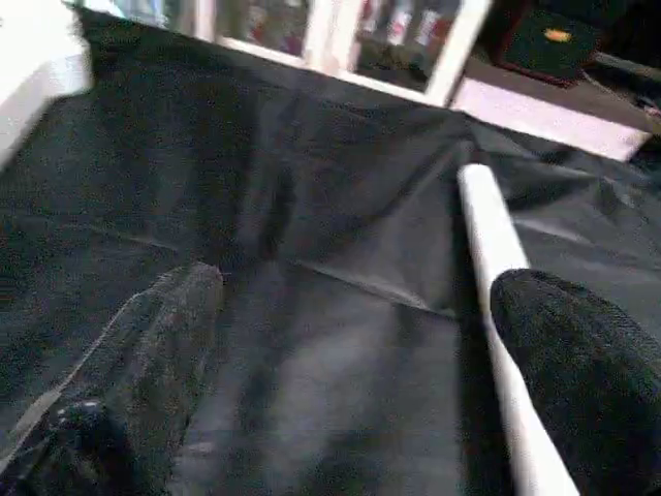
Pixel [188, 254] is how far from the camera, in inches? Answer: 9.4
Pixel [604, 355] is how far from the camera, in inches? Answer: 2.5
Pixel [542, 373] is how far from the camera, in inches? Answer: 3.0
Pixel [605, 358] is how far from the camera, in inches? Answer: 2.5
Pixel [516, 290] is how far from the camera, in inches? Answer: 3.4
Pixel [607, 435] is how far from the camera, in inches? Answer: 2.4
